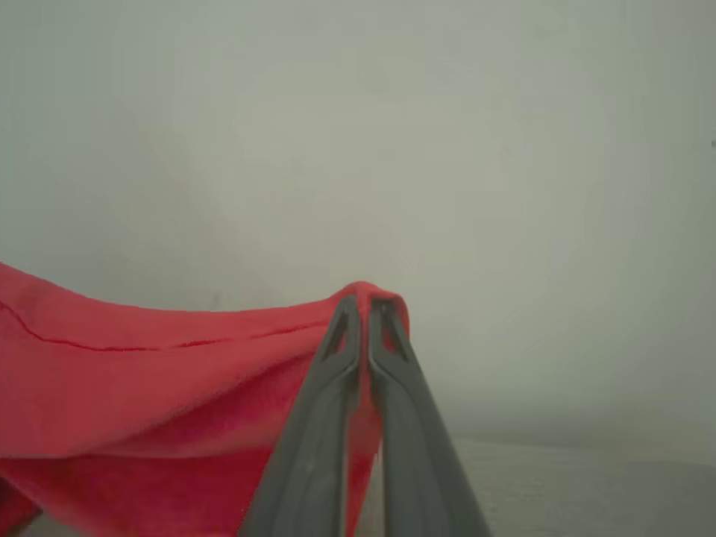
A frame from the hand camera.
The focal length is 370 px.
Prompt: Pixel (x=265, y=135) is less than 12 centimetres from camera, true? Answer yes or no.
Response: no

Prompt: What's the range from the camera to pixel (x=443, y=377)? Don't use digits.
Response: thirty-five centimetres

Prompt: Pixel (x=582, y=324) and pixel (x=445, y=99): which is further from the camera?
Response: pixel (x=582, y=324)

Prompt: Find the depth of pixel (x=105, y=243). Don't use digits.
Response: thirty-four centimetres

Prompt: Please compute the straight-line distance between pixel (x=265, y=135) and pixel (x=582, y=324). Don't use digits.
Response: thirty centimetres

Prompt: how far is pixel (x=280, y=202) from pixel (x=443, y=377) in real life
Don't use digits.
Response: twenty-two centimetres

